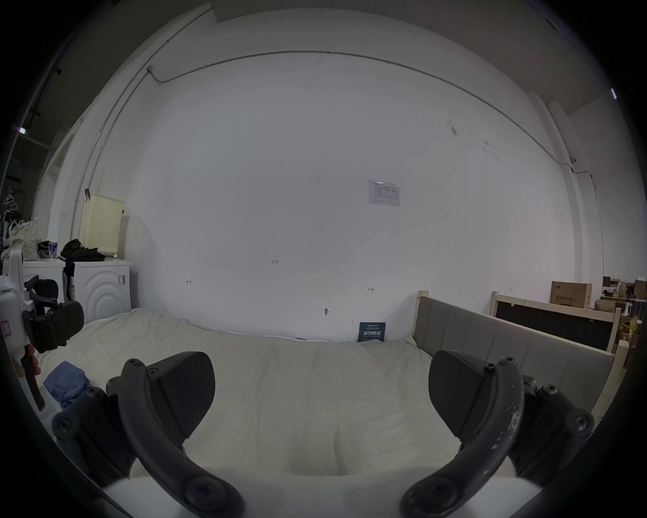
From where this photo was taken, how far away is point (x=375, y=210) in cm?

119.7

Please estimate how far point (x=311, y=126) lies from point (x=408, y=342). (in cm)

162.8

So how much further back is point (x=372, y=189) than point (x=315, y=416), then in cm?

74.8

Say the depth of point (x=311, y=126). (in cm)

118.9

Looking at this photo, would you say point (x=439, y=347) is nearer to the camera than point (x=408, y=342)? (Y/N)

Y

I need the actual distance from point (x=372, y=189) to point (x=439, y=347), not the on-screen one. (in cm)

102.6

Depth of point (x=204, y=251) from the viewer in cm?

114.6

